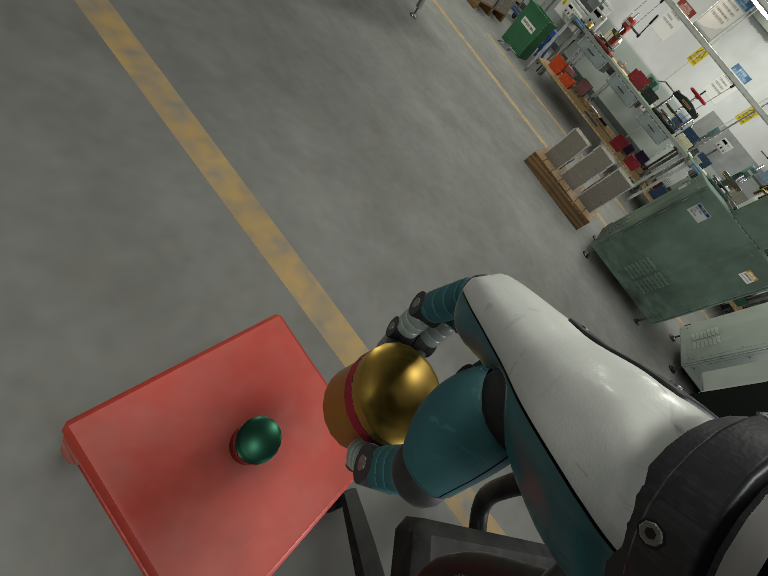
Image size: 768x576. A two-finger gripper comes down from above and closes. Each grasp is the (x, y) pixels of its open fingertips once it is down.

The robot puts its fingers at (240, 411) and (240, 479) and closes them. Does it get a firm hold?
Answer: Yes

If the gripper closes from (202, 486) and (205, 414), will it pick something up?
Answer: No

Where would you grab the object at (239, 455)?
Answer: [[247, 412], [259, 472]]

